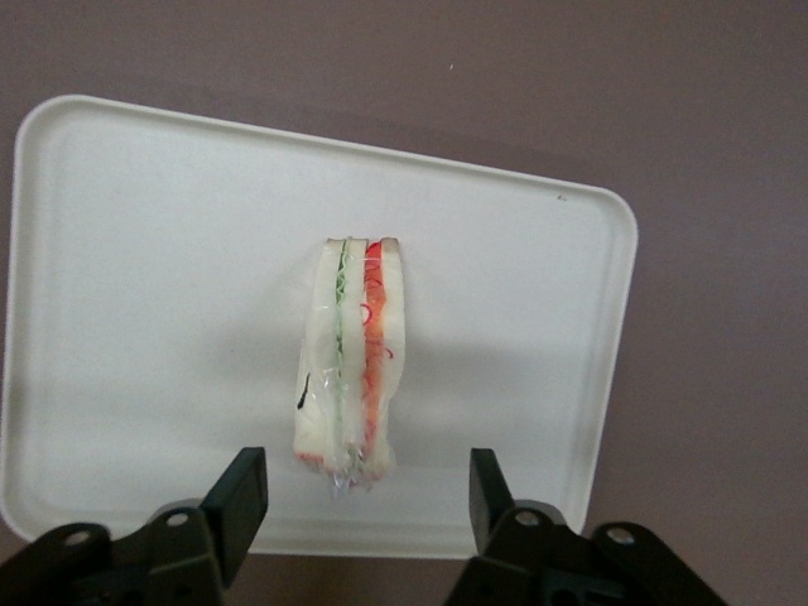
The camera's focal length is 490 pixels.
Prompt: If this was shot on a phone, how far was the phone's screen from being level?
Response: 11°

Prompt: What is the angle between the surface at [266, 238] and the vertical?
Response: 90°

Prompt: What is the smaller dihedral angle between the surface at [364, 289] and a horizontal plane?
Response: 49°

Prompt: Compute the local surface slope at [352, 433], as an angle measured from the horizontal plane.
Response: 43°

